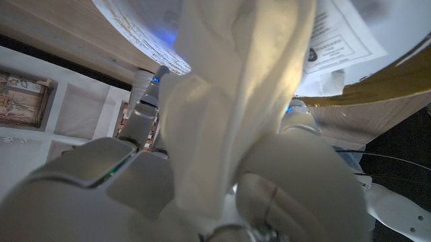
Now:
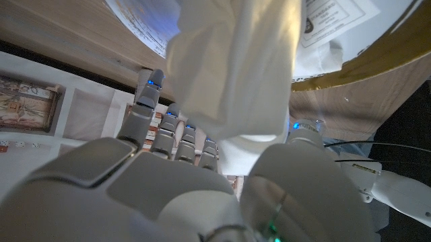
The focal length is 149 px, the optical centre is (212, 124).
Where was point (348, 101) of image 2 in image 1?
[345, 116]
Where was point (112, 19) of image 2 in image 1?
[106, 22]
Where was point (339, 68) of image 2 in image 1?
[340, 93]
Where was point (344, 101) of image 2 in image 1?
[341, 116]
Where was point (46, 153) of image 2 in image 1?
[35, 149]
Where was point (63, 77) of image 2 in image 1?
[55, 71]
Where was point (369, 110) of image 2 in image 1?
[365, 125]
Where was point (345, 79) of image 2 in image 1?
[344, 101]
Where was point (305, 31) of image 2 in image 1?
[308, 60]
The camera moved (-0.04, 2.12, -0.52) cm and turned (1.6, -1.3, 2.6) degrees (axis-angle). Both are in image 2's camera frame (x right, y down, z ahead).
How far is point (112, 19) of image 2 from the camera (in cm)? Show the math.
Match in image 1: (106, 22)
Lens distortion: small, but non-square pixels can throw off triangulation
Depth by eye: about 18.1 cm
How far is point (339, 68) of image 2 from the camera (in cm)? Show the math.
Match in image 1: (340, 93)
Lens distortion: small, but non-square pixels can throw off triangulation
Depth by eye: about 14.4 cm
